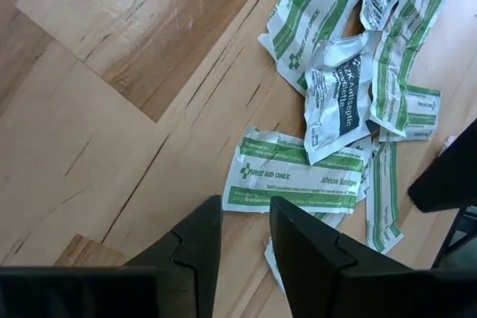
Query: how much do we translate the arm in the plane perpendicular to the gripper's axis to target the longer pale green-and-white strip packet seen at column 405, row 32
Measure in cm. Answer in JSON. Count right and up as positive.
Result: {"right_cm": 9.5, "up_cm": 6.9}
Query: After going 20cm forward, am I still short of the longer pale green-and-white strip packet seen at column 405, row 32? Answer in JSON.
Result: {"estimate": false}
